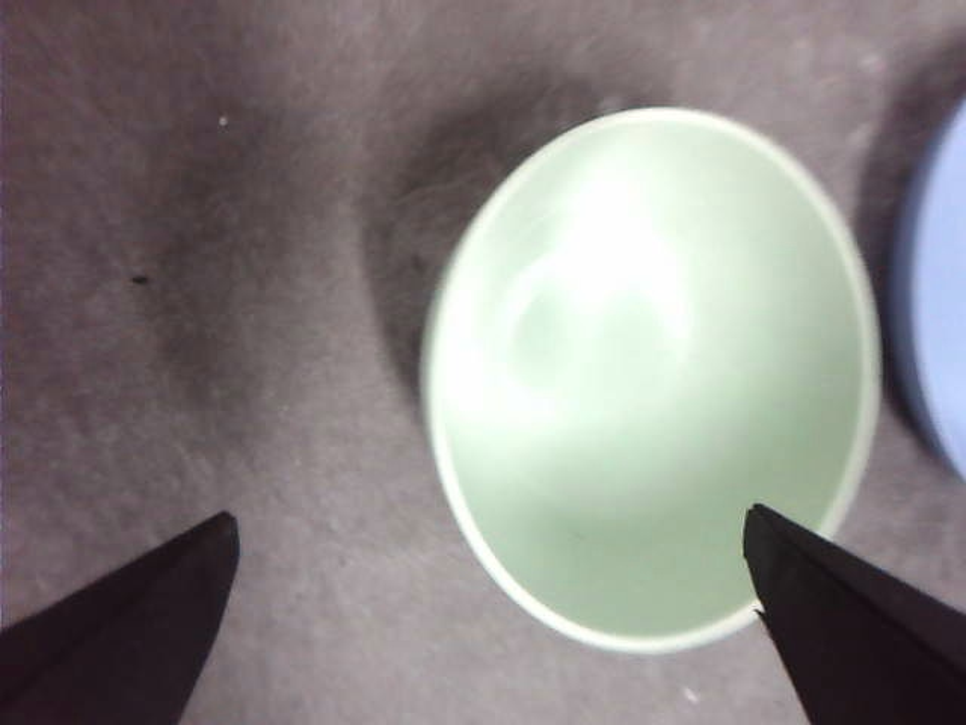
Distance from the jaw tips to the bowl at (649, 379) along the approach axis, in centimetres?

10.6 centimetres

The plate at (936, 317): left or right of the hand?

right

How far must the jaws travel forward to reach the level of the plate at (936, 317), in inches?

6.3 inches

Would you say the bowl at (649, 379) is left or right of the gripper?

right

